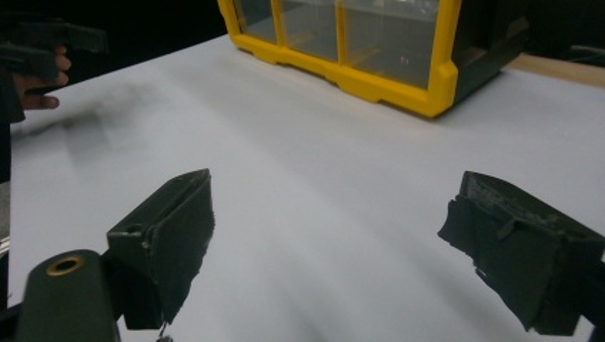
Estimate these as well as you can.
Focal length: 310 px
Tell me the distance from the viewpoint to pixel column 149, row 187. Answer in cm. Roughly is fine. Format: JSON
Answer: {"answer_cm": 28}
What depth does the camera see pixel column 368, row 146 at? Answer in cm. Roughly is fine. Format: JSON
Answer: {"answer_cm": 28}
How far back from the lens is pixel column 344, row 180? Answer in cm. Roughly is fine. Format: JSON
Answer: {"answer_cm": 25}
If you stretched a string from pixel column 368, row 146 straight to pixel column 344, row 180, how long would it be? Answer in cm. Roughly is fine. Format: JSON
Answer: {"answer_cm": 5}
